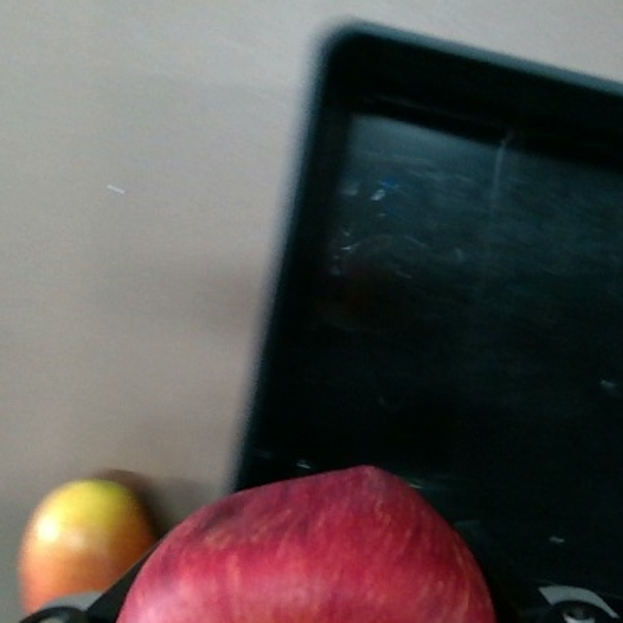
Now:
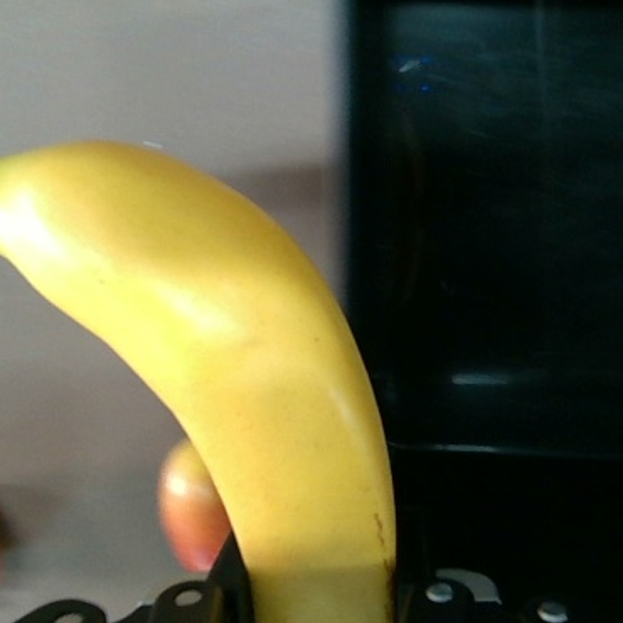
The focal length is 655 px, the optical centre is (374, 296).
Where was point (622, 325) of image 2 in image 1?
[515, 442]
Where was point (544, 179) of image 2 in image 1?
[466, 293]
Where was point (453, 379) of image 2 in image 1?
hidden
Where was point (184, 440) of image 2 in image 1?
[69, 484]
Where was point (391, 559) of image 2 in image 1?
moved
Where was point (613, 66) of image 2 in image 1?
[540, 208]
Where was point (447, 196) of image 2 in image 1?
[376, 290]
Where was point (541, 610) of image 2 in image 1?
on the gripper
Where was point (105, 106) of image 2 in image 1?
[76, 143]
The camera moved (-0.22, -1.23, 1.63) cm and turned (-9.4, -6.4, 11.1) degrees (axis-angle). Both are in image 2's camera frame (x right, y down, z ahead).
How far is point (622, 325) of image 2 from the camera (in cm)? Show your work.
Same point in image 1: (515, 442)
Lens distortion: small
Without the rotation = (515, 442) rotated by (9.4, 6.4, -11.1) degrees = (606, 299)
Parallax in y = 299 - 325 = -26 px
Pixels from centre = 299 - 296 = 3 px
Depth = (focal length * move down - pixels from centre * move ahead) / parallax = (655 * (-1.23) - 3 * 1.63) / (-26) = (-805.65 - 4.89) / (-26) = -810.54 / (-26) = 31.2 cm
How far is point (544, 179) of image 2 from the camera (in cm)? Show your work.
Same point in image 1: (466, 293)
Lens distortion: small
Without the rotation = (466, 293) rotated by (9.4, 6.4, -11.1) degrees = (531, 158)
Parallax in y = 158 - 179 = -21 px
Pixels from centre = 158 - 296 = -138 px
Depth = (focal length * move down - pixels from centre * move ahead) / parallax = (655 * (-1.23) - (-138) * 1.63) / (-21) = (-805.65 - (-224.94)) / (-21) = -580.71 / (-21) = 27.7 cm
